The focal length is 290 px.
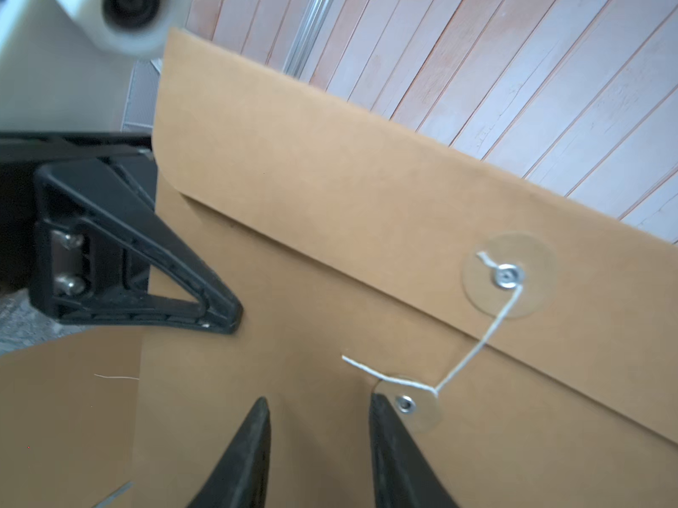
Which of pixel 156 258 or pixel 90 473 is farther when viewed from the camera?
pixel 90 473

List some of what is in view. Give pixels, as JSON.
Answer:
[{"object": "white string", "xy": [481, 343]}]

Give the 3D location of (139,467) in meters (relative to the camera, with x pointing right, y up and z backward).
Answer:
(-0.117, -0.117, -0.161)

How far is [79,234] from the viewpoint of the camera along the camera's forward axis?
101 mm

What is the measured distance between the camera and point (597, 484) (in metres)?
0.097

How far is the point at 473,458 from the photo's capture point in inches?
4.11

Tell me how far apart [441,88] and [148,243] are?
2.129ft

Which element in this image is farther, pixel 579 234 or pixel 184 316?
pixel 184 316

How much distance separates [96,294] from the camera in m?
0.115

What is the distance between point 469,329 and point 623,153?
1.938 ft

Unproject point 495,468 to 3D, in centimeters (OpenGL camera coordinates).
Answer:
(5.4, -7.0, -10.3)

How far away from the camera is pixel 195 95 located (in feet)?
0.283

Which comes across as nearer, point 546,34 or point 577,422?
point 577,422

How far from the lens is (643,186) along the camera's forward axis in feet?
1.536

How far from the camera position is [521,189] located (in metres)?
0.078

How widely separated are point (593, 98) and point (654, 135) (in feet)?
0.319

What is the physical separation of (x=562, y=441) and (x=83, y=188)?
0.587 ft

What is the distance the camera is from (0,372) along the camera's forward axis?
367 millimetres
